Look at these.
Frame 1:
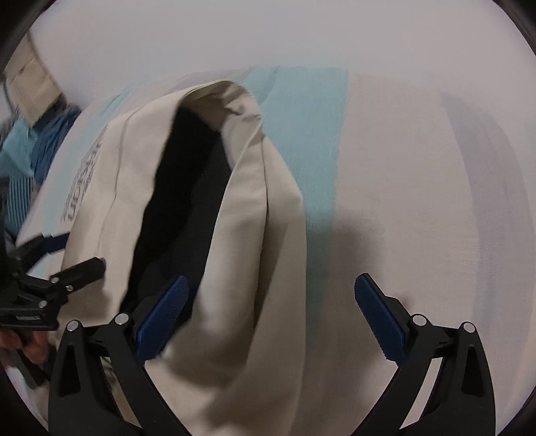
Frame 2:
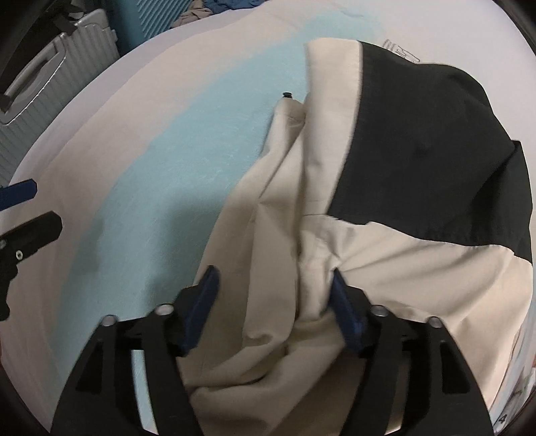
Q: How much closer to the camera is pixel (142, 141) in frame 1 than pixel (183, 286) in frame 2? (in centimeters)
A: 5.4 cm
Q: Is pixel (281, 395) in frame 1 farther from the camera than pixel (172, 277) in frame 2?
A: no
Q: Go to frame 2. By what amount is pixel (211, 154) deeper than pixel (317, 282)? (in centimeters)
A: 9.9 cm
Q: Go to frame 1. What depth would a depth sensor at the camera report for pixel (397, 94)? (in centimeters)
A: 19.8 cm
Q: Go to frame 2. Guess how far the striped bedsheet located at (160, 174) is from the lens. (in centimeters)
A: 18.8 cm
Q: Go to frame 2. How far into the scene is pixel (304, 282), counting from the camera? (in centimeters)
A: 9.7 cm
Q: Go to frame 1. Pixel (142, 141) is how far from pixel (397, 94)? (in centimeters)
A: 28.9 cm
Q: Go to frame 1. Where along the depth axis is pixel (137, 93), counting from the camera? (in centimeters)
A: 29.5 cm
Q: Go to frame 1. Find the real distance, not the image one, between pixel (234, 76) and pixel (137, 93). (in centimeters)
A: 23.0 cm
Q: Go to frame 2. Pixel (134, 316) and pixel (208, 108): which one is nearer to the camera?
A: pixel (134, 316)
